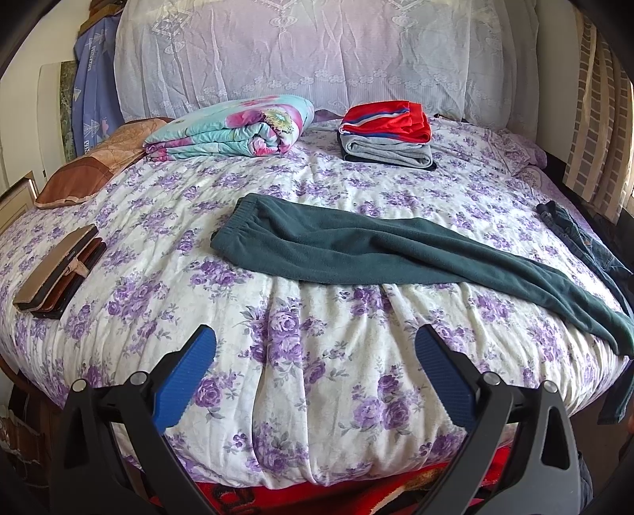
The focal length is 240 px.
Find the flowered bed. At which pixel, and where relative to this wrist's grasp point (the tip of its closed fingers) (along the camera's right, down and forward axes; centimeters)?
[317, 357], offset (0.2, 3.8, 4.2)

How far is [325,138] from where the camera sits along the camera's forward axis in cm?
70.4

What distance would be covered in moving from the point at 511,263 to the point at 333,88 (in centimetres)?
84.8

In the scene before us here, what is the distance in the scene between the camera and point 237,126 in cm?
50.3

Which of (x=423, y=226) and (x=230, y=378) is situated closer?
(x=230, y=378)

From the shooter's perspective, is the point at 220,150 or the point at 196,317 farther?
the point at 220,150

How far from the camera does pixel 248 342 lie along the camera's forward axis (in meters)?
0.175

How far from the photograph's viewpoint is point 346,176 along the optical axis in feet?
1.491

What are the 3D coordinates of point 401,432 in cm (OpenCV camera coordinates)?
(6.0, 11.9, 12.9)

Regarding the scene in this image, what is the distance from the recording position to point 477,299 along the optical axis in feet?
0.693

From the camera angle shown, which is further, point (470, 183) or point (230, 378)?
point (470, 183)

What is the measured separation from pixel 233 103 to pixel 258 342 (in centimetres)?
79.2

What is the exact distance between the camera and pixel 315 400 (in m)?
0.149

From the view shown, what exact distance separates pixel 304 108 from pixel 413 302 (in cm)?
72.3

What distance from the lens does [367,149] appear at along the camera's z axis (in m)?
0.530

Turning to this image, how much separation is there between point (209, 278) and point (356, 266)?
14.3 centimetres

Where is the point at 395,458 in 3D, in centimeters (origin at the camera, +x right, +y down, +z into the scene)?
(5.6, 13.8, 12.0)

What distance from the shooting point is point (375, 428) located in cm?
13.3
